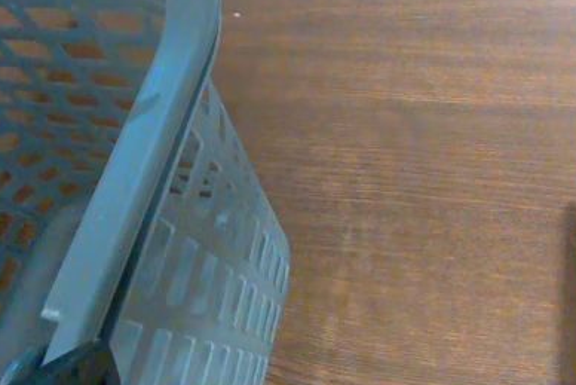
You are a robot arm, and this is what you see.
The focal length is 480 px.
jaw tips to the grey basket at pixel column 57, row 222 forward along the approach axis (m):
0.308
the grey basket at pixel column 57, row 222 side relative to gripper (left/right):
left
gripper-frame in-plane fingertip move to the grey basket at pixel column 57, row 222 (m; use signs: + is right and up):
[-0.274, -0.143]
